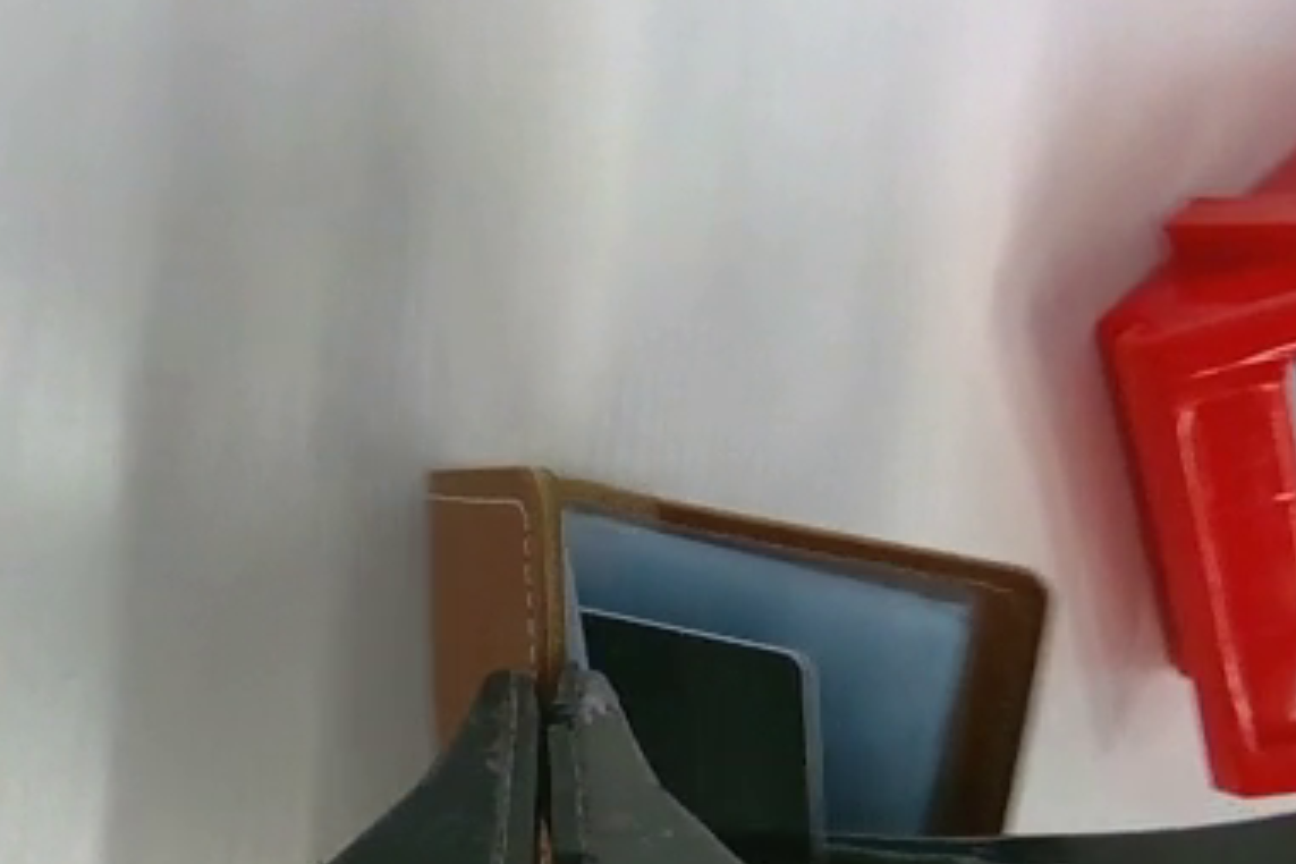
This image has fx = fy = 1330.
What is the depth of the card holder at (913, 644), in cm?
18.6
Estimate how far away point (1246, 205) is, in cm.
28.4
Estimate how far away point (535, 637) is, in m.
0.161
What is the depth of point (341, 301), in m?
0.188
